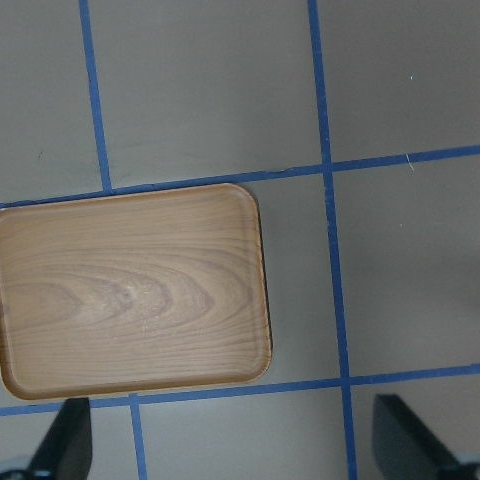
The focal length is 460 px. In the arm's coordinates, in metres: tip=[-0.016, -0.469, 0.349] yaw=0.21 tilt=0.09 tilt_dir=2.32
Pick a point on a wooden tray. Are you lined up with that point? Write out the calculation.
Wooden tray: at (128, 292)
Spot straight below the gripper: (220, 279)
Gap right in the image ≈ -0.105 m
Gap up in the image ≈ -0.013 m
Image right, in the arm's axes = (cos(yaw), sin(yaw)) = (cos(0.21), sin(0.21)) = (0.978, 0.208)
Image up, in the arm's axes = (-sin(yaw), cos(yaw)) = (-0.208, 0.978)
Move = gap right · image right + gap up · image up = -0.105 · (0.978, 0.208) + (-0.013) · (-0.208, 0.978) = (-0.100, -0.035) m
Goal = tip + move = (-0.016, -0.469) + (-0.100, -0.035) = (-0.116, -0.504) m
Length of the move = √((-0.100)² + (-0.035)²) = 0.106 m
Lined up (within 0.02 m)? 0.106 ≥ 0.02, so no
